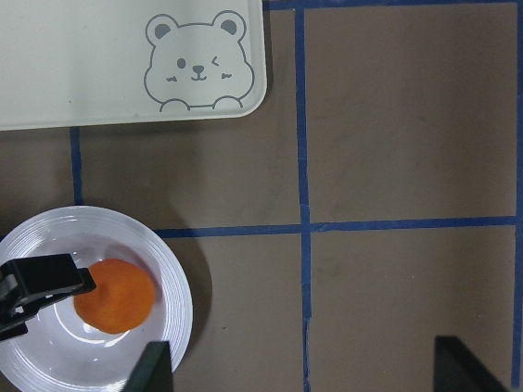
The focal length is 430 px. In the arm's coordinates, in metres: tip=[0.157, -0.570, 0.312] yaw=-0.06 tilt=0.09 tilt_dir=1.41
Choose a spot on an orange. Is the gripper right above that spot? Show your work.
Orange: at (119, 306)
Spot straight below the gripper: (277, 238)
Offset right in the image ≈ -0.164 m
Offset up in the image ≈ -0.061 m
Image right, in the arm's axes = (cos(yaw), sin(yaw)) = (cos(-0.06), sin(-0.06)) = (0.998, -0.060)
Image up, in the arm's axes = (-sin(yaw), cos(yaw)) = (0.060, 0.998)
Move = offset right × image right + offset up × image up = -0.164 × (0.998, -0.060) + (-0.061) × (0.060, 0.998) = (-0.167, -0.051) m
Goal = tip + move = (0.157, -0.570) + (-0.167, -0.051) = (-0.010, -0.621) m
Distance to move = √((-0.167)² + (-0.051)²) = 0.175 m
Lined up (within 0.02 m)? 0.175 ≥ 0.02, so no
